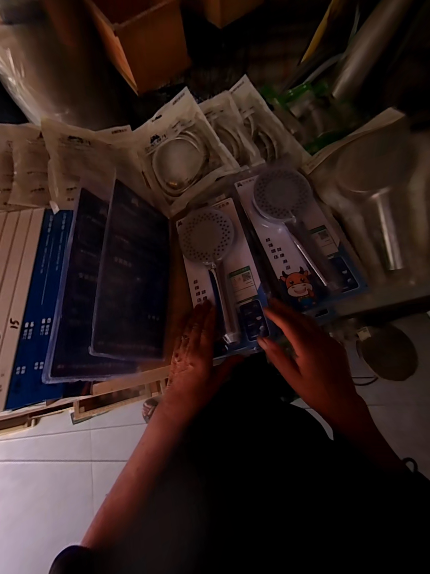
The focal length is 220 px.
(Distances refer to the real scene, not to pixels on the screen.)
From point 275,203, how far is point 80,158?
1.379 feet

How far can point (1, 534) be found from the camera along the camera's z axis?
108.2 cm

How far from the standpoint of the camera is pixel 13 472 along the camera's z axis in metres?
1.164

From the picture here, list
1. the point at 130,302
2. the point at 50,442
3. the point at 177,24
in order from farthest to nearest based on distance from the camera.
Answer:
1. the point at 50,442
2. the point at 177,24
3. the point at 130,302

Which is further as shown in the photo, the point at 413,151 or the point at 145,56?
the point at 145,56

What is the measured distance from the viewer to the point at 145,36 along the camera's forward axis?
1.095m

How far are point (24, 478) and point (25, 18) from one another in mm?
2311

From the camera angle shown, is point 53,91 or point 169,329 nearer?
point 169,329

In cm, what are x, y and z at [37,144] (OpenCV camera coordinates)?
(-36.9, -29.5, 45.8)

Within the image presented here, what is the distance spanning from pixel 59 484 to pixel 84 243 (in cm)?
155.1

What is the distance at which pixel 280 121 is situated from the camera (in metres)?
0.511

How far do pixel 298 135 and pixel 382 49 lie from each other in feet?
1.287

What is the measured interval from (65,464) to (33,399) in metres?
1.383

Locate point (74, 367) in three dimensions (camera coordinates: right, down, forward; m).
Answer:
(-0.180, 0.103, 0.281)

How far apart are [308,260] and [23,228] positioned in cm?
49.1

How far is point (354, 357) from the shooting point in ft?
4.042

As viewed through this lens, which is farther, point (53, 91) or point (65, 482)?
point (53, 91)

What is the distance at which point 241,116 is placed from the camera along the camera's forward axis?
20.28 inches

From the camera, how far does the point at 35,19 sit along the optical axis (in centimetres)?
106.2

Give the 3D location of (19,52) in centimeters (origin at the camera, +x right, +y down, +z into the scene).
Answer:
(-100.2, -120.2, 112.9)

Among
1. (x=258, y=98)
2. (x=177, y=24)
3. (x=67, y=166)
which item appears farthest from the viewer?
(x=177, y=24)

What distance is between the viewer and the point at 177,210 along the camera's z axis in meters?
0.478

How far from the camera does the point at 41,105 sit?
1.330 meters
